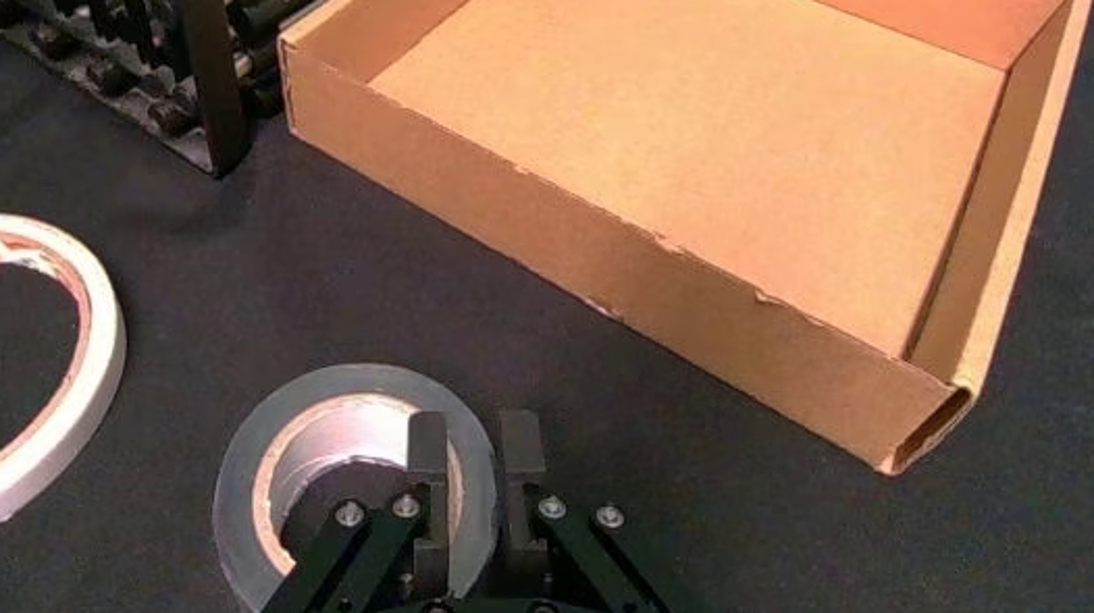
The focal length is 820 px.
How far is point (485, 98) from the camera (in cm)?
29.1
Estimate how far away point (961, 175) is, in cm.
27.4
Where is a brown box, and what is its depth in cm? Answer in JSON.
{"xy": [741, 111], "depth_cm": 29.2}
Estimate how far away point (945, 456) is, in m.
0.204
